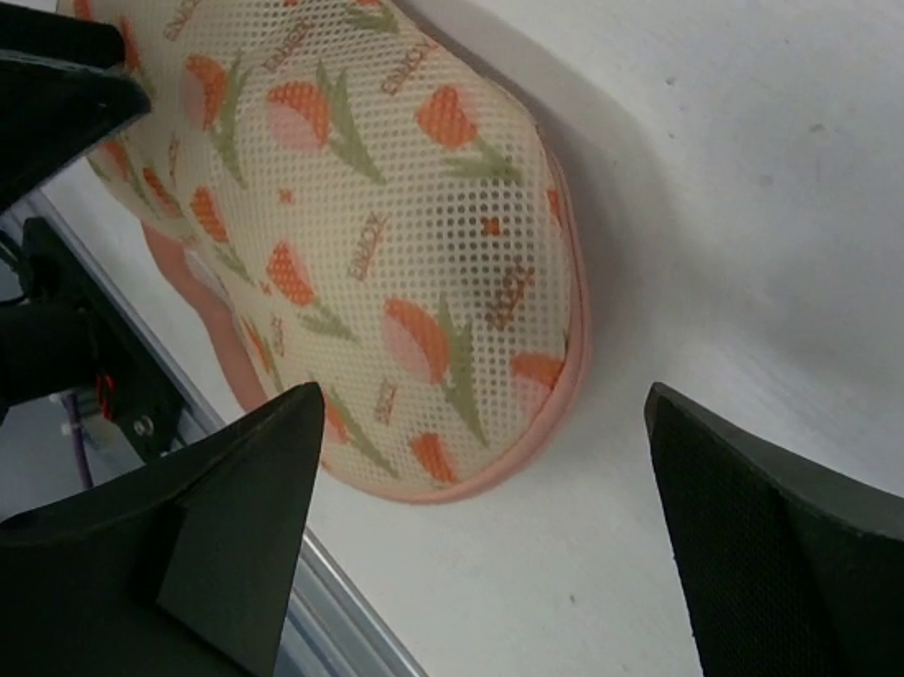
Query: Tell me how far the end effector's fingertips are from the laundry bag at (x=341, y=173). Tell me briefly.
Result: Around 9.1 cm to the laundry bag at (x=341, y=173).
